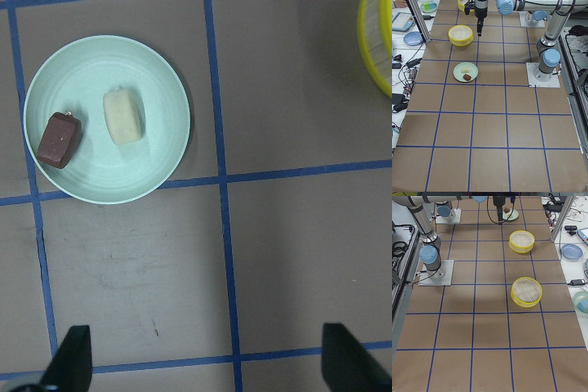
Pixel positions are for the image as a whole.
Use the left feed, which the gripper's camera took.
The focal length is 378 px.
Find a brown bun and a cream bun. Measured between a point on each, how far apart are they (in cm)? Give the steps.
Brown bun: pixel (60, 139), depth ≈ 43.5 cm
Cream bun: pixel (124, 117), depth ≈ 43.3 cm
Difference in the image plane ≈ 7.8 cm
Depth difference = 43.5 − 43.3 = 0.2 cm
Straight-line distance = √(difference in the image plane² + depth difference²) = √(7.8² + 0.2²) = 7.8 cm
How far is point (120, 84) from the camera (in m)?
0.469
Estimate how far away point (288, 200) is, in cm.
48.2
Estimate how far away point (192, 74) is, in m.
0.469
